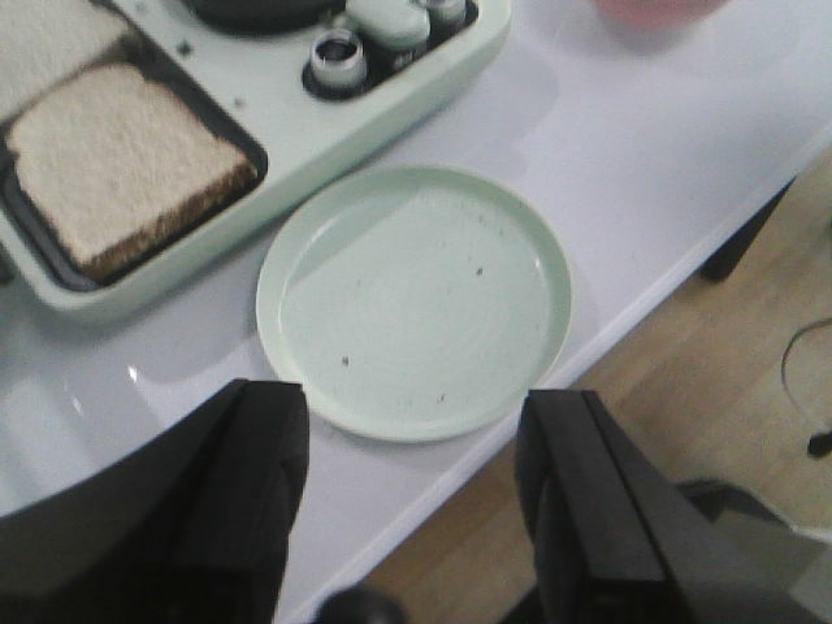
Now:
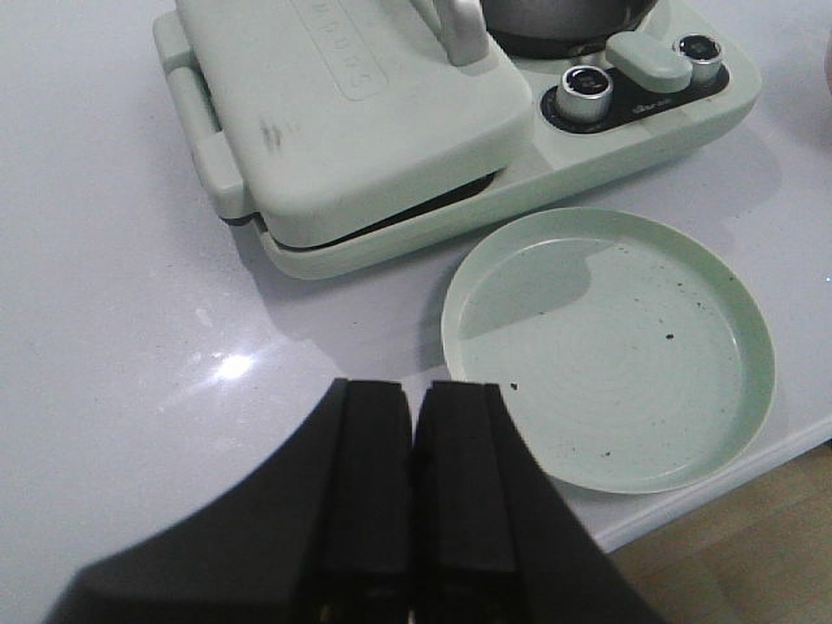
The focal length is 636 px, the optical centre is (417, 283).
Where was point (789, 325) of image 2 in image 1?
[584, 229]
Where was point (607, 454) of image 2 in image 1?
[442, 398]
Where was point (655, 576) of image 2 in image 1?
hidden
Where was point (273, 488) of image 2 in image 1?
on the gripper
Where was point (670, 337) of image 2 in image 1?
[480, 272]
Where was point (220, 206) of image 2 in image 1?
out of view
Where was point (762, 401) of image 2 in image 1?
[565, 309]
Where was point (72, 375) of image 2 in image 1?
out of view
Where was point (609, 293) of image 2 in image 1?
[417, 245]
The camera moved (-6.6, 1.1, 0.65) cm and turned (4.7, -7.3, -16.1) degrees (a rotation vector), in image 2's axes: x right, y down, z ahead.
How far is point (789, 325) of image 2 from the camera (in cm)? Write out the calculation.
Same point in image 1: (584, 229)
Lens distortion: small
With the camera's turn undone = (584, 229) rotated by (-4.7, 7.3, 16.1) degrees = (675, 342)
Shift in x = 675 − 789 = -114 px
Pixels from centre = 675 − 417 = 258 px
Depth = (focal length × move right − pixels from centre × move ahead) ÷ shift = (636 × (-6.6) − 258 × 0.65) ÷ (-114) = (-4197.6 − 167.7) ÷ (-114) = -4365.3 ÷ (-114) = 38.3 cm
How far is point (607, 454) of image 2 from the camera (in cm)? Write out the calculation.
Same point in image 1: (442, 398)
Lens distortion: small
With the camera's turn undone = (442, 398) rotated by (-4.7, 7.3, 16.1) degrees = (483, 468)
Shift in x = 483 − 607 = -124 px
Pixels from centre = 483 − 417 = 66 px
Depth = (focal length × move right − pixels from centre × move ahead) ÷ shift = (636 × (-6.6) − 66 × 0.65) ÷ (-124) = (-4197.6 − 42.9) ÷ (-124) = -4240.5 ÷ (-124) = 34.2 cm
